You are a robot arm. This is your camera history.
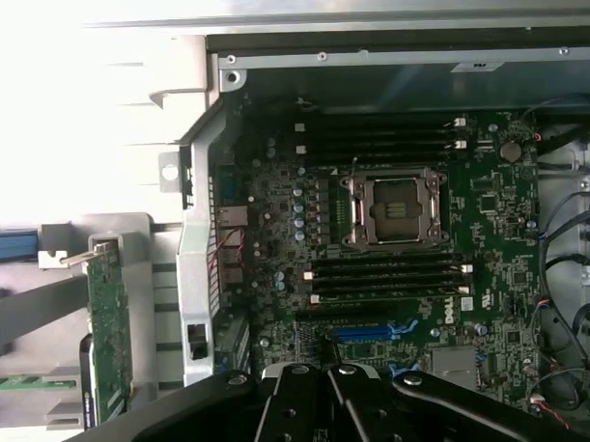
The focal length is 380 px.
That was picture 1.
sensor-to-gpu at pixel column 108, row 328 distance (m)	0.317
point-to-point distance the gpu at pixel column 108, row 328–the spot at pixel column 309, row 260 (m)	0.183
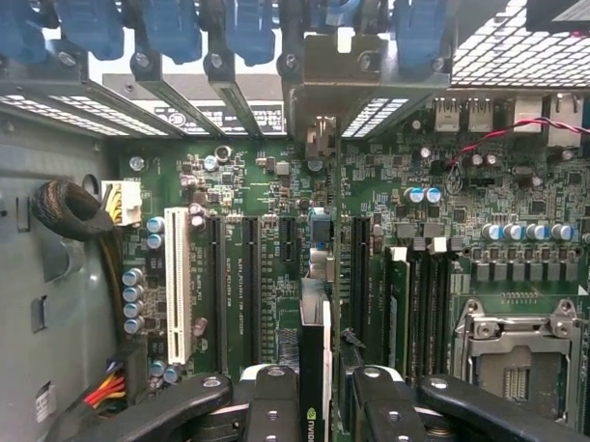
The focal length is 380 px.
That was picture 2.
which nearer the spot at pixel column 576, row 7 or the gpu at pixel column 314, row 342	spot at pixel column 576, row 7
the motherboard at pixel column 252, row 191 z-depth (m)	0.216
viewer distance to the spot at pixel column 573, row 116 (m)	0.184
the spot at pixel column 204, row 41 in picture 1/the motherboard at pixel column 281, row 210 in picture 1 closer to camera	spot at pixel column 204, row 41 in picture 1
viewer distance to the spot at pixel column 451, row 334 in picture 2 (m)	0.219
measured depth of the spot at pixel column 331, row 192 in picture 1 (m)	0.360
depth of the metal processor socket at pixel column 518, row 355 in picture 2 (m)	0.220
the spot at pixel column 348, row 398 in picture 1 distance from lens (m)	0.091
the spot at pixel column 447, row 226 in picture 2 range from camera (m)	0.217
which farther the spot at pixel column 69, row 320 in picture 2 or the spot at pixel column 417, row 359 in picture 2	spot at pixel column 417, row 359 in picture 2
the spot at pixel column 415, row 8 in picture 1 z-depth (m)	0.374
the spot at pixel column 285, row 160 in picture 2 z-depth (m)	0.215
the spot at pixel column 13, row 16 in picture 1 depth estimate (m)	0.371
